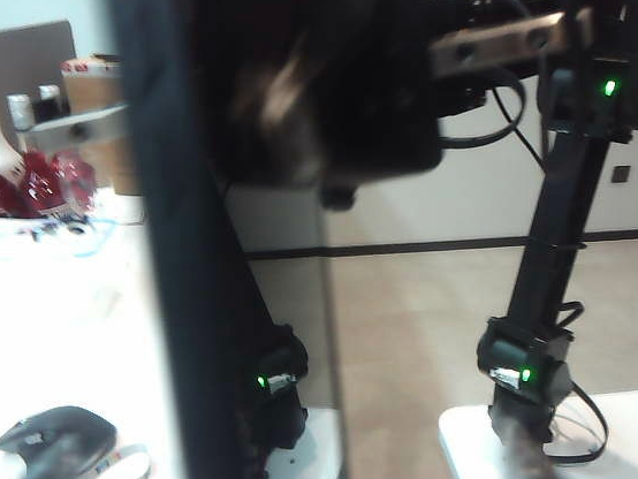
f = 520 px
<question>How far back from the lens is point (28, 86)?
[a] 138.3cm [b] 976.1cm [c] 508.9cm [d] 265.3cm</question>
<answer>a</answer>
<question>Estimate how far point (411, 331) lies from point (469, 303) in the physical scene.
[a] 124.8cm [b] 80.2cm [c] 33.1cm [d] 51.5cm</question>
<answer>c</answer>
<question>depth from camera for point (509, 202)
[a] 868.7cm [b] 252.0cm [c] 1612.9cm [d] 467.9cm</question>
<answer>b</answer>
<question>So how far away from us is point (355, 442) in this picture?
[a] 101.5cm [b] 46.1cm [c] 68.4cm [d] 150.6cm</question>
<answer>d</answer>
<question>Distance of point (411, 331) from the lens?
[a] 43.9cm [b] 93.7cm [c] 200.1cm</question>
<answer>c</answer>
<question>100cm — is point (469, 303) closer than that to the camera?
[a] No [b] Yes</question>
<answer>a</answer>
